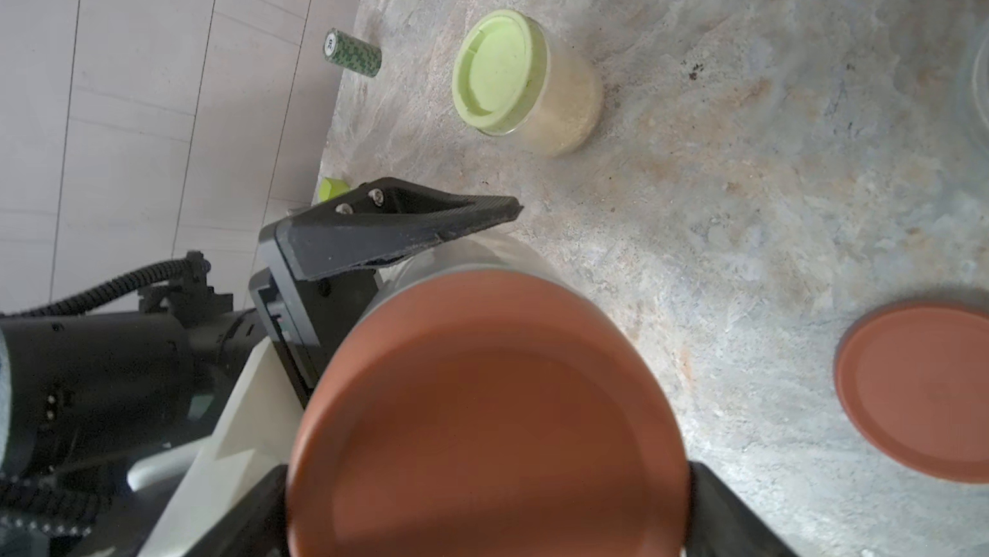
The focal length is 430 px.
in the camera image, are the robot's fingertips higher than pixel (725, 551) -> Yep
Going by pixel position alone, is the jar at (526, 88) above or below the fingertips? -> Above
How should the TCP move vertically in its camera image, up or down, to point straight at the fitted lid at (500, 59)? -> Up
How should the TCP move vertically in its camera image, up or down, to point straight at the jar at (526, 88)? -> Up
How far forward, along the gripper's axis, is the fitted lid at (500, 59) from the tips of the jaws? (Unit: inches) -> 10.8 in
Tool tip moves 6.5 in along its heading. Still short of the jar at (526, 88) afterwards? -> Yep
